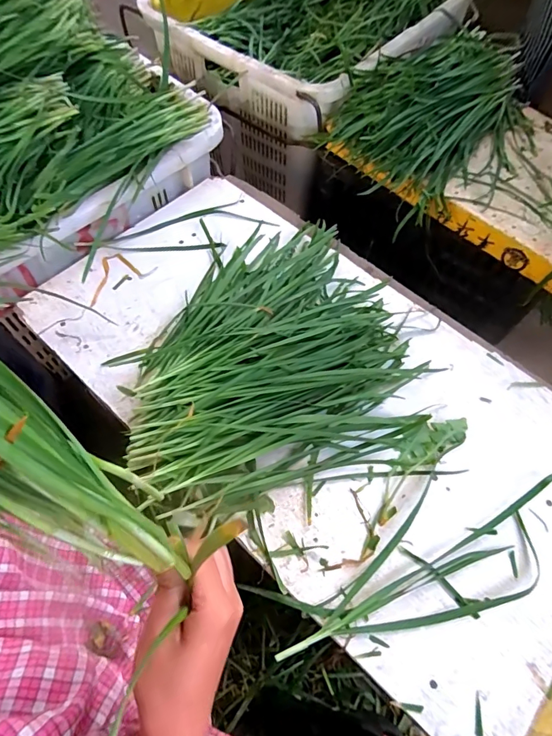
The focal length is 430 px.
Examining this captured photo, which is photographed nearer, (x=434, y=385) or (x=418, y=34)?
(x=434, y=385)

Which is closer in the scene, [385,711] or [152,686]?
[152,686]

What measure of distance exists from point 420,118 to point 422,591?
685mm

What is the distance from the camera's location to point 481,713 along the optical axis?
1.250 feet

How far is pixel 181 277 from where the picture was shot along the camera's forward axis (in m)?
0.593

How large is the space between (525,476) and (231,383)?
13.51 inches

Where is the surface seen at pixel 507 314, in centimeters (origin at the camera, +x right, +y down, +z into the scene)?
(42.2, -9.8, 78.8)

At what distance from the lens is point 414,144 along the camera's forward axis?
0.689 meters

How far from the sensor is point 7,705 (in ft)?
0.911

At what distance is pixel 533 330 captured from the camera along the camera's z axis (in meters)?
0.917

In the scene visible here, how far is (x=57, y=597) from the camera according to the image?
36.1cm

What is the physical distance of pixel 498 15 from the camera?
0.995 m

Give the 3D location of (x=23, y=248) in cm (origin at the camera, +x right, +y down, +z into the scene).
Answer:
(-30.1, -14.2, 51.6)

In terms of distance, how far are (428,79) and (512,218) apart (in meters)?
0.290

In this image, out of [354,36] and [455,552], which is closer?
[455,552]

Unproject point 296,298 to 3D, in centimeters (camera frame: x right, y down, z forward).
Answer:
(2.7, -9.0, 56.0)

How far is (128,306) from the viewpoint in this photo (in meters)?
0.570

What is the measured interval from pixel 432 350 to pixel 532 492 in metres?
0.196

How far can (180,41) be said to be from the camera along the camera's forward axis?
2.568 ft

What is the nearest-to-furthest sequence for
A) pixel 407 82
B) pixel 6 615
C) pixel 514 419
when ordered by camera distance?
1. pixel 6 615
2. pixel 514 419
3. pixel 407 82

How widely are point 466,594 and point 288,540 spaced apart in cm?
18.0

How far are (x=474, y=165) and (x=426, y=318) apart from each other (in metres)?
0.316

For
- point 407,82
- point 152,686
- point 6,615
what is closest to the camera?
point 152,686
